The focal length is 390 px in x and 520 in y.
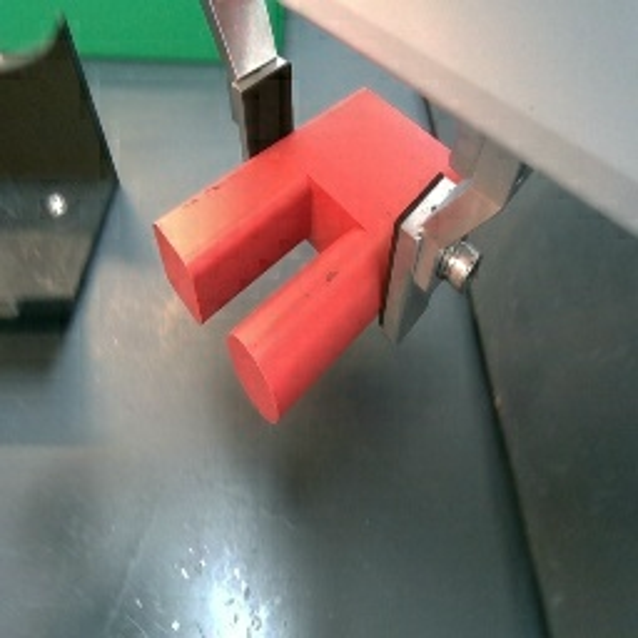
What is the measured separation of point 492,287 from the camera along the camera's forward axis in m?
0.19

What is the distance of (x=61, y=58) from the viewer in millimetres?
192

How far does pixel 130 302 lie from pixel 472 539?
0.594 feet

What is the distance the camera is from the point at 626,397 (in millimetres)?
137

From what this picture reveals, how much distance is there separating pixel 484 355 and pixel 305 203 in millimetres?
103

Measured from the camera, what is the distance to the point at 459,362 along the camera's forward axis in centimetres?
19.1

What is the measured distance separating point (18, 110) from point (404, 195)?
209mm

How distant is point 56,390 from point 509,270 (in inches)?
8.63

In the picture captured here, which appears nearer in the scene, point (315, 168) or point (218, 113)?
point (315, 168)

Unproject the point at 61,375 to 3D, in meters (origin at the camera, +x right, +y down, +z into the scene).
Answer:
(-0.118, 0.020, 0.182)

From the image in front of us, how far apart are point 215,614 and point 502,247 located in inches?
7.04

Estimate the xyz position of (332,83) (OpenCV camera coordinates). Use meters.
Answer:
(0.017, -0.141, 0.308)

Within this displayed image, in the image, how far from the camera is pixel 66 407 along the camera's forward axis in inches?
6.87

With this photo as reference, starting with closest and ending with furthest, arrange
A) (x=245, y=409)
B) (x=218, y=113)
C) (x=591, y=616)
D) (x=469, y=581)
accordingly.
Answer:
1. (x=591, y=616)
2. (x=469, y=581)
3. (x=245, y=409)
4. (x=218, y=113)

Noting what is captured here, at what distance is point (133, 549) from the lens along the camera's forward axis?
148mm

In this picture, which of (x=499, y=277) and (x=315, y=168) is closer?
(x=315, y=168)

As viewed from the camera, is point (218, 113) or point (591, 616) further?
point (218, 113)

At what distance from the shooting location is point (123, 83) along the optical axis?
0.30m

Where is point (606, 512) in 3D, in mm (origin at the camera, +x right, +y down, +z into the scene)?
(100, 49, 131)

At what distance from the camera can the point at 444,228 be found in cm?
11.2

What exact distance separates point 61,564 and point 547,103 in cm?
18.3

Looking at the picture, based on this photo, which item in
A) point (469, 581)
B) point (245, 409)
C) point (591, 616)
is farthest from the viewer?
point (245, 409)

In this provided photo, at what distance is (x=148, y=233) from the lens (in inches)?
8.91
